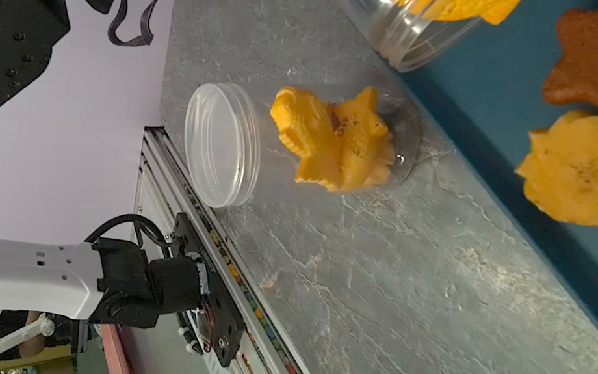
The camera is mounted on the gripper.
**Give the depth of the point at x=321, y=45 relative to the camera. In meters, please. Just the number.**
0.35

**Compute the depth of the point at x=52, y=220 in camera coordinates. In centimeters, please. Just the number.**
72

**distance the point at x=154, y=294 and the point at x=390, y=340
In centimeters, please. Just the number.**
28

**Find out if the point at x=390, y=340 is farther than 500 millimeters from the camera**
no

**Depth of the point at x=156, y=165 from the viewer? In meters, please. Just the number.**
0.68

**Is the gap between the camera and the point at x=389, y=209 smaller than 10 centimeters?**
no

